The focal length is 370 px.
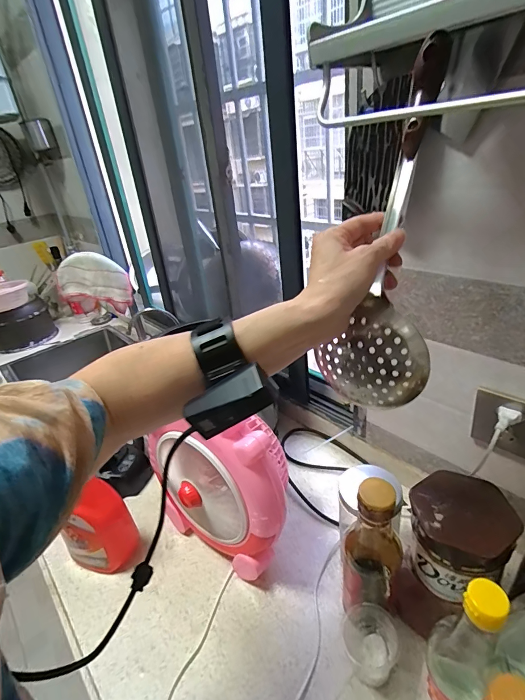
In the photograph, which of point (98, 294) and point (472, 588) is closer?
point (472, 588)

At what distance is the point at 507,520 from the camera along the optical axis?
0.476 m

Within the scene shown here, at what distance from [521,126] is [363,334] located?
0.866ft

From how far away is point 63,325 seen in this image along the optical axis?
156.3 centimetres

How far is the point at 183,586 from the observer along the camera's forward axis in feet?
1.876

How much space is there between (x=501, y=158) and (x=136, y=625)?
743 millimetres

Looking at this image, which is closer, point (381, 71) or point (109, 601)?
point (381, 71)

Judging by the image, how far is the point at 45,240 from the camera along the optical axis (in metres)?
1.610

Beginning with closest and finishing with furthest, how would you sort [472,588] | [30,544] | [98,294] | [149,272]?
[30,544] → [472,588] → [98,294] → [149,272]

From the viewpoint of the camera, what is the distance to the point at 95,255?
1.042m

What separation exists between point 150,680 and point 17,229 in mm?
1682

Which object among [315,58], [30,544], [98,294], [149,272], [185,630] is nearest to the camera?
[30,544]

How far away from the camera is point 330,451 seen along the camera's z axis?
2.527 feet

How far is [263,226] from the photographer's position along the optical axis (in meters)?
1.175

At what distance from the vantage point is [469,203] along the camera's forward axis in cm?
43.5

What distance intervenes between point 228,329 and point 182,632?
0.468 metres

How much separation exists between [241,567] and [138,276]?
110.1cm

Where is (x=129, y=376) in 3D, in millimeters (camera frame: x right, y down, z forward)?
(-106, 22, 298)

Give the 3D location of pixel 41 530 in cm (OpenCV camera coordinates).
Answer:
(-12.8, 10.4, 21.7)

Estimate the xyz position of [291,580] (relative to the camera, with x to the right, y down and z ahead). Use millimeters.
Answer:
(44, 345, 560)

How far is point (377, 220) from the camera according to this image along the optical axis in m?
0.343

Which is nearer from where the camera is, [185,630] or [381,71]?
[381,71]

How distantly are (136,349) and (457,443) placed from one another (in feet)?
1.649
